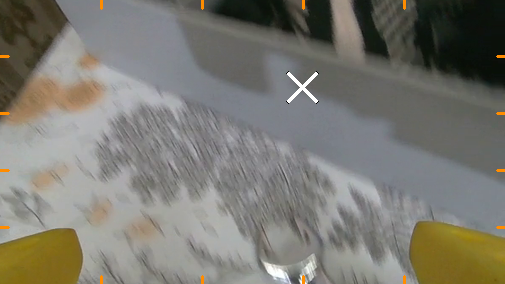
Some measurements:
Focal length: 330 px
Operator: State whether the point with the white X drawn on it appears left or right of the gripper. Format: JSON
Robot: {"result": "right"}
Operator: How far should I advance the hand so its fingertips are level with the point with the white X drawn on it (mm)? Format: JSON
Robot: {"result_mm": 61}
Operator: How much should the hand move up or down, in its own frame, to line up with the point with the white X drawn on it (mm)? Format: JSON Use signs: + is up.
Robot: {"up_mm": 24}
